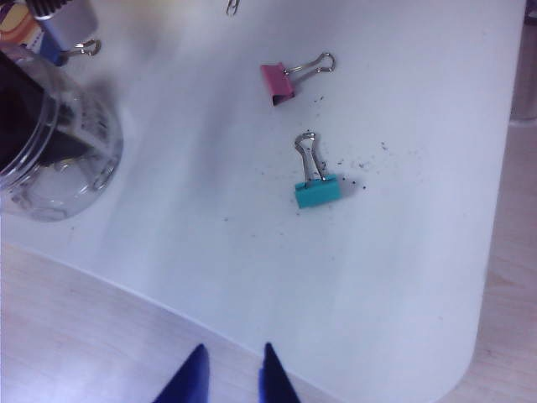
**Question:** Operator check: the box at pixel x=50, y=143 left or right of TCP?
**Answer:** Left.

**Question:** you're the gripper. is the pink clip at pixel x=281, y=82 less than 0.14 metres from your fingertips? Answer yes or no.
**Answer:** No.

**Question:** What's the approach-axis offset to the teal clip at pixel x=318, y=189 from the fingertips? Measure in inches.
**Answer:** About 5.2 inches.

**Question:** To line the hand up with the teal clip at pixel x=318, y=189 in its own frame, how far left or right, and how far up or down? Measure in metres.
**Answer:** 0.032 metres right, then 0.029 metres down.

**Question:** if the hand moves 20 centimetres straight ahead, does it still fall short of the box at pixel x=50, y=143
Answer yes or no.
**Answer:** No.

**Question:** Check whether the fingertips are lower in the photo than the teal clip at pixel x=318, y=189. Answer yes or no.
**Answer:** Yes.

